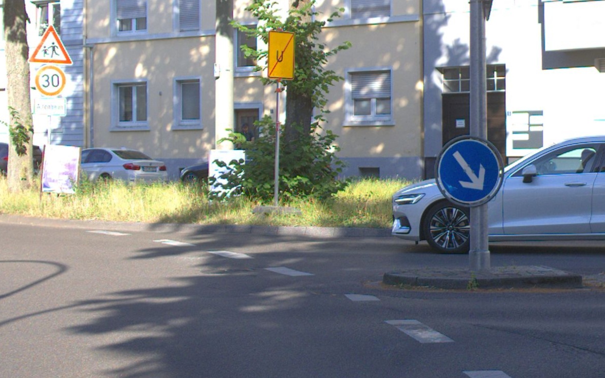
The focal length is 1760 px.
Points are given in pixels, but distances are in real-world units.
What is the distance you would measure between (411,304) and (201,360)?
3621 millimetres

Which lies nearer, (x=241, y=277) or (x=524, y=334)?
(x=524, y=334)

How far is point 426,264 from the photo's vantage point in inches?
782

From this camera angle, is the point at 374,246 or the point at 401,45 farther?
the point at 401,45

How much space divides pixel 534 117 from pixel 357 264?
27173mm

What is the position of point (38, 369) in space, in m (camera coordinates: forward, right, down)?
(11.46, -1.70, 1.15)

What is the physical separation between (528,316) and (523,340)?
138 cm

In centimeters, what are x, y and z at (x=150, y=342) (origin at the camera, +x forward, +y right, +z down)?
(1287, -110, 110)

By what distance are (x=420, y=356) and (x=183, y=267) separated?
9036 millimetres

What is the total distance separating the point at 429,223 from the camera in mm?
21531

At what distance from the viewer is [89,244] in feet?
81.9

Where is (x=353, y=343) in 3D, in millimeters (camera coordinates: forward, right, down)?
(12477, 363, 1086)

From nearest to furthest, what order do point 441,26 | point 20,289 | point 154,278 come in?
point 20,289 → point 154,278 → point 441,26

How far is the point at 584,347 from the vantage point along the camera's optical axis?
12230mm

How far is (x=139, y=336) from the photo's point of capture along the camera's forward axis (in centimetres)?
1311

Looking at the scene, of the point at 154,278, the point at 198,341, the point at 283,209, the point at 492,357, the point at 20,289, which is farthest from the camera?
the point at 283,209

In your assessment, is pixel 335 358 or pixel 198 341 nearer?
pixel 335 358

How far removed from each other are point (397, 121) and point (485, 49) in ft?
12.1

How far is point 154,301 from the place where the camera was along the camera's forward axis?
1618cm

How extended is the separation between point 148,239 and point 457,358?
14.4 meters

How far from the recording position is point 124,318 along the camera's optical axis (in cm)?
1449

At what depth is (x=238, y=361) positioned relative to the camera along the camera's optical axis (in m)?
11.8

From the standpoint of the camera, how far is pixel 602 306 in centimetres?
1498
